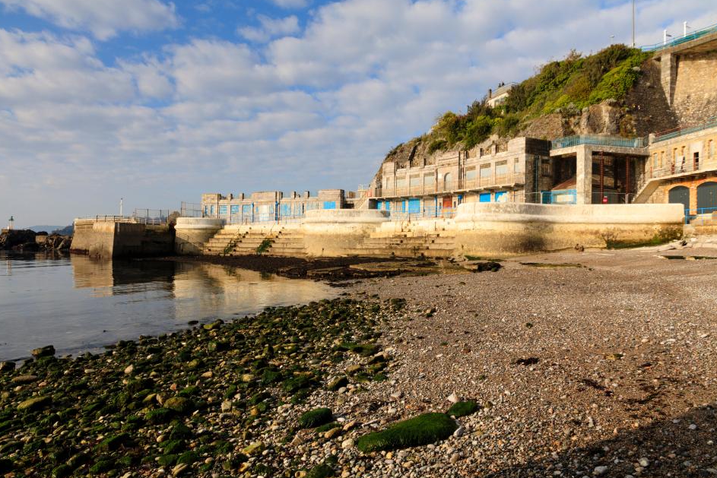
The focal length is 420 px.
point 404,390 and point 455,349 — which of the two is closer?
point 404,390

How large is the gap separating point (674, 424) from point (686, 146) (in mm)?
37392

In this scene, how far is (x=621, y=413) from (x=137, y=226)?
45.6 meters

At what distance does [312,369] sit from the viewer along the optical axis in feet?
22.1

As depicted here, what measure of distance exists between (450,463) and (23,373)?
7.68 m

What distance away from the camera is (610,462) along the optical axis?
3323 mm

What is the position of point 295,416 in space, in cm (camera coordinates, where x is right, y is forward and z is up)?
(-76, 501, -212)

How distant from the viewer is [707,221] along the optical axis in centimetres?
2569

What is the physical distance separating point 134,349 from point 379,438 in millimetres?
6575

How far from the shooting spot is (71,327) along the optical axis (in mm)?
11091

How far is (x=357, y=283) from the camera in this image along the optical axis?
18130 millimetres

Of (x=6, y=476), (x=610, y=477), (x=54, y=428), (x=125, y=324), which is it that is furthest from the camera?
(x=125, y=324)

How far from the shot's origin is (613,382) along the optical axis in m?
4.97

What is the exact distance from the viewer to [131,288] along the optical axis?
18776 mm

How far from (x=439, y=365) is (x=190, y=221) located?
143ft

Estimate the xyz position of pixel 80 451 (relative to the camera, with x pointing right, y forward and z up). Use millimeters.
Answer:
(-3054, 4581, -2327)

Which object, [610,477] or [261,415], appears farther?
[261,415]

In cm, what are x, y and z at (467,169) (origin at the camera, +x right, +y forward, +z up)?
(1153, 4427, 742)

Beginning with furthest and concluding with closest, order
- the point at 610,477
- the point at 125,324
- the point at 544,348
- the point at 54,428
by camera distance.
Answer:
the point at 125,324 → the point at 544,348 → the point at 54,428 → the point at 610,477

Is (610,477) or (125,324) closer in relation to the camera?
(610,477)

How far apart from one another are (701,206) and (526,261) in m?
18.9

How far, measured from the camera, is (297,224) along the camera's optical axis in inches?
1560

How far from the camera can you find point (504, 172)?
40.3 m
